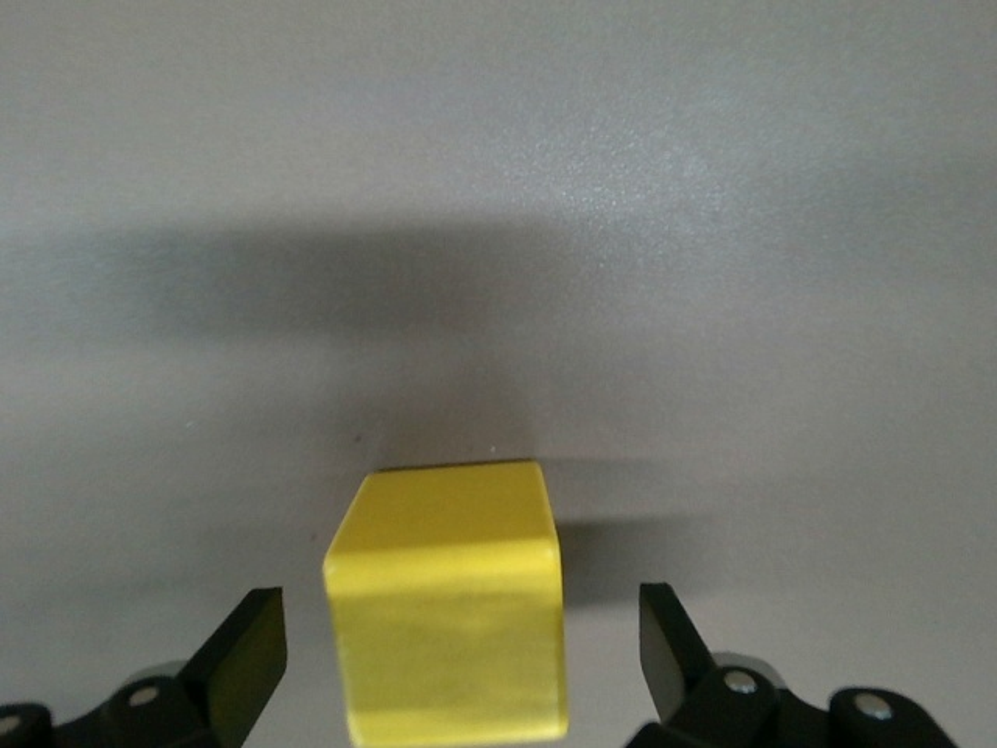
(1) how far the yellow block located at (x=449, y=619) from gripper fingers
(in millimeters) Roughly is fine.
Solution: 37
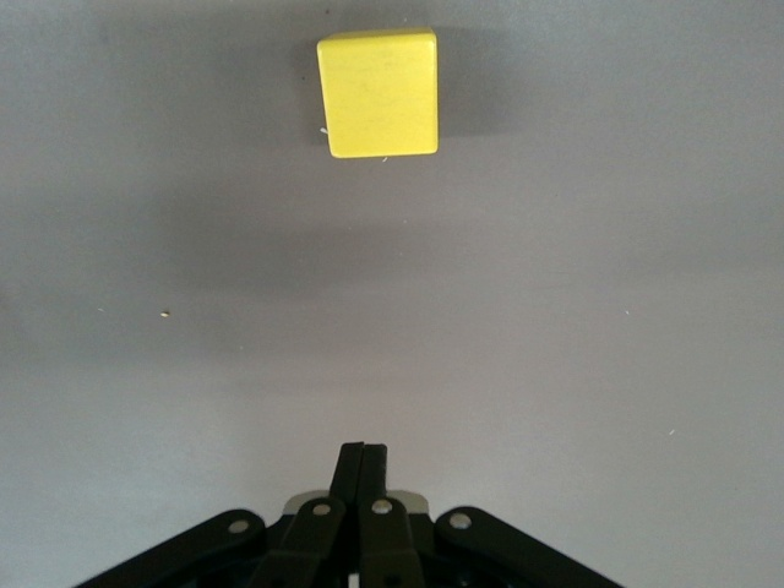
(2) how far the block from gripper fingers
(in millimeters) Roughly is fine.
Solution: 151
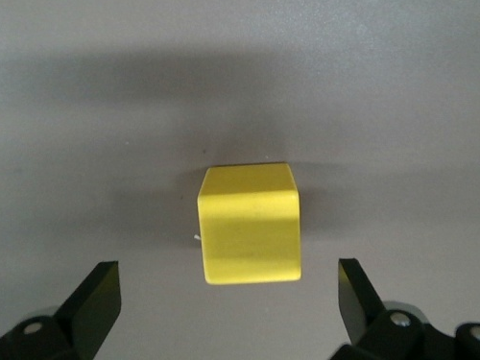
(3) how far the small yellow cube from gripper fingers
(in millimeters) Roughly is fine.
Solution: 26
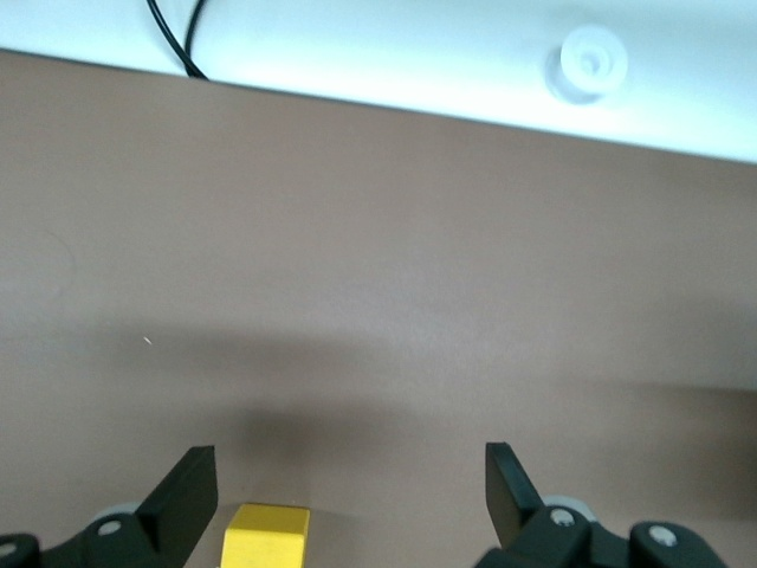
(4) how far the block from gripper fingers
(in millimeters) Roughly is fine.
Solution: 164
